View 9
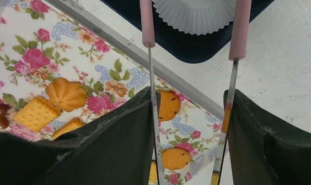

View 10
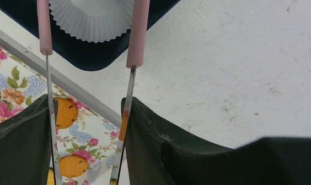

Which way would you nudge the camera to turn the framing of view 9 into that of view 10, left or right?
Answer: right
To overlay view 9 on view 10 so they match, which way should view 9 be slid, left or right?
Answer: left
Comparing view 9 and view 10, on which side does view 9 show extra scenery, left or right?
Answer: left
